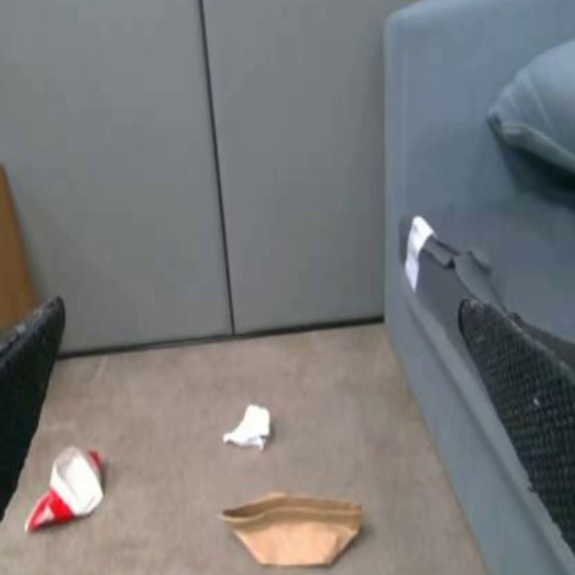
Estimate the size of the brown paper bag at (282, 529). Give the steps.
True size ≈ 20.2 cm
Edges: (233, 529), (360, 529)
Size in pixels = 360 - 233 = 127 px
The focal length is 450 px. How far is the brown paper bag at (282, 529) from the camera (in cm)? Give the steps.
Depth = focal length * true size / size in pixels = 450 * 20.2 / 127 = 71.6 cm
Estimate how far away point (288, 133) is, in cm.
110.7
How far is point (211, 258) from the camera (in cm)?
122.4
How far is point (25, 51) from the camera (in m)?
1.058
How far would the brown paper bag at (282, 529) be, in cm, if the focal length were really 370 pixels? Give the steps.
Depth = focal length * true size / size in pixels = 370 * 20.2 / 127 = 58.9 cm
